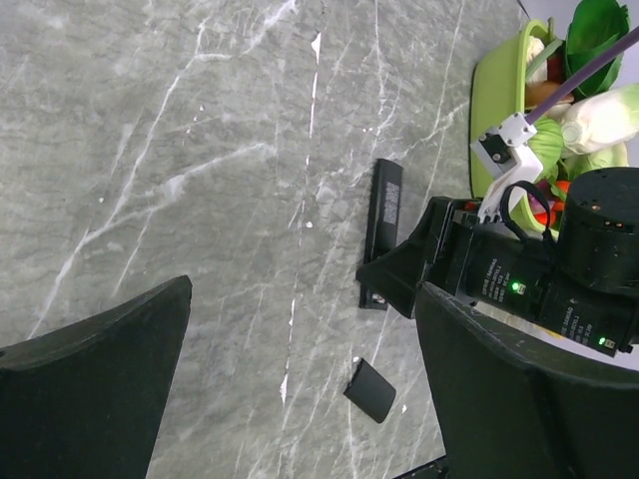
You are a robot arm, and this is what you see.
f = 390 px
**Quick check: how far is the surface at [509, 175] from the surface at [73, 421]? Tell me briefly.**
30.4cm

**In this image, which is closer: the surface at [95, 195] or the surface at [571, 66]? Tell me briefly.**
The surface at [95, 195].

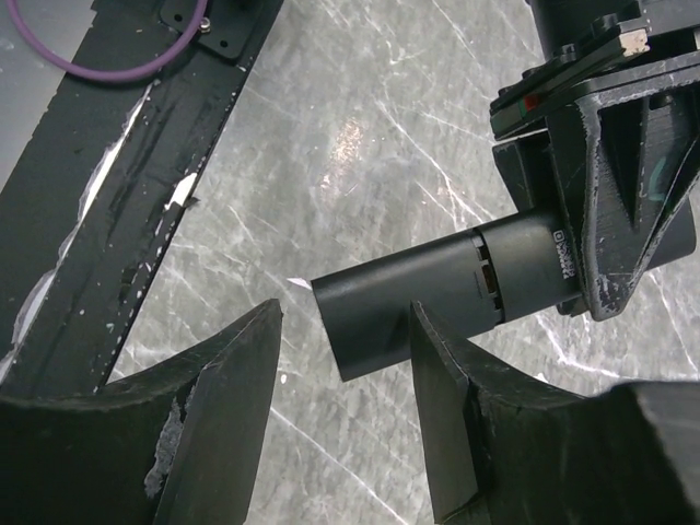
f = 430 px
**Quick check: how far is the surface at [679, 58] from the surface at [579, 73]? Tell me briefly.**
3.3cm

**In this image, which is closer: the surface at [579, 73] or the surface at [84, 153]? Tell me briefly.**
The surface at [579, 73].

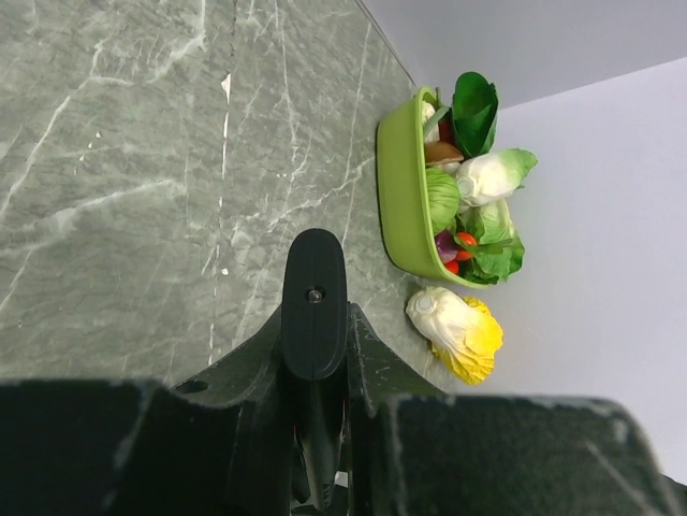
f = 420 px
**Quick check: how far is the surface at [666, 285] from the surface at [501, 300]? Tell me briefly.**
26.2cm

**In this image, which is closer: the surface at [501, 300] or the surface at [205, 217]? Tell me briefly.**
The surface at [205, 217].

